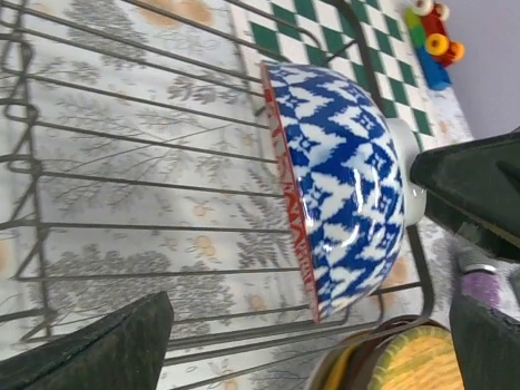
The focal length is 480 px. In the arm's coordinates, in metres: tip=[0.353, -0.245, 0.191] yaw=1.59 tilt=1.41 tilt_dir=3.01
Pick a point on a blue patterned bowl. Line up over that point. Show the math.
Blue patterned bowl: at (345, 149)
Spot straight below the gripper: (94, 386)
Gap right in the picture ≈ 0.003 m
Gap up in the picture ≈ 0.053 m
Picture right, in the arm's axes = (cos(yaw), sin(yaw)) = (cos(1.59), sin(1.59)) = (-0.019, 1.000)
Picture up, in the arm's axes = (-sin(yaw), cos(yaw)) = (-1.000, -0.019)
Move = gap right × picture right + gap up × picture up = 0.003 × (-0.019, 1.000) + 0.053 × (-1.000, -0.019) = (-0.053, 0.002) m
New position = tip + move = (0.353, -0.245) + (-0.053, 0.002) = (0.300, -0.243) m
Distance to move = √((-0.053)² + 0.002²) = 0.053 m
Lined up already (within 0.02 m)? 0.053 ≥ 0.02, so no
